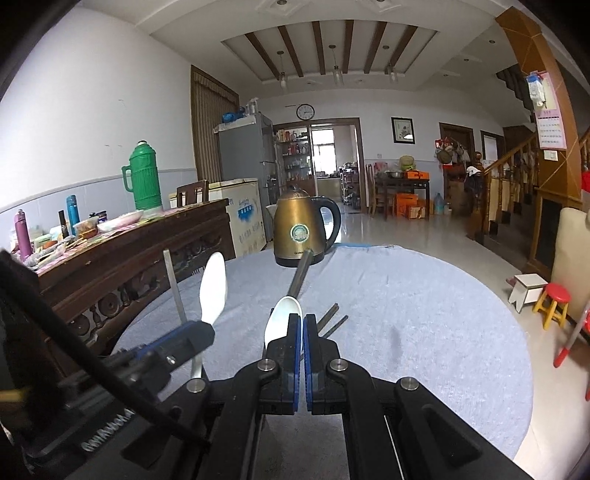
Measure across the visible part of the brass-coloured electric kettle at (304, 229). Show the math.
Actual span ≈ 20.3 cm
Opposite edges: (273, 223), (336, 236)
Apparent span = √((336 - 273)² + (236 - 223)²) = 64 px
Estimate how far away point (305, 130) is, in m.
4.189
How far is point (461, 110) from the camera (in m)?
3.091
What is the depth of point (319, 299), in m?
0.478
